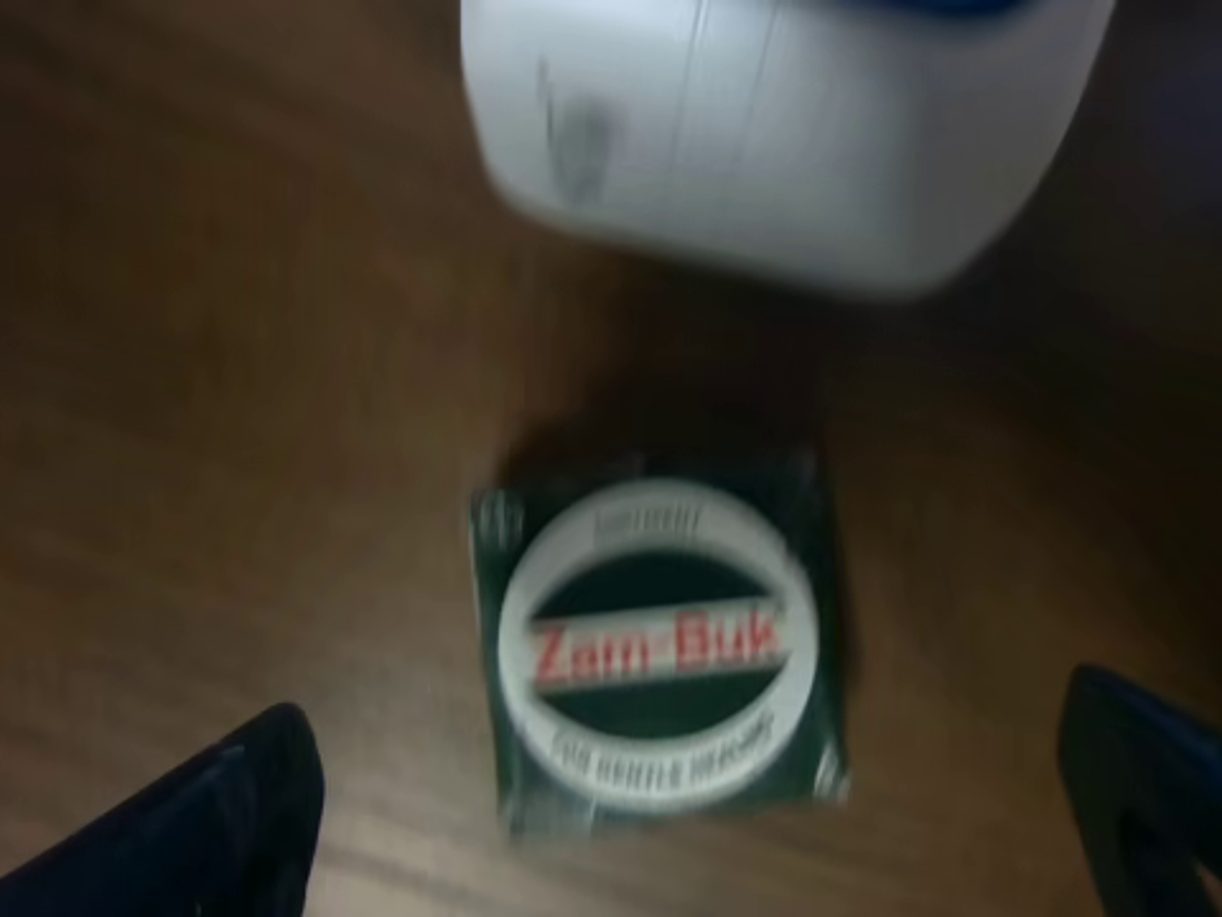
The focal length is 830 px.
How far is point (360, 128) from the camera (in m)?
0.17
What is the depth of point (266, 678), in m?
0.17
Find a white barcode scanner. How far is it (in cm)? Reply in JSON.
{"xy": [805, 141], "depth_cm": 12.0}
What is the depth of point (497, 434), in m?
0.17
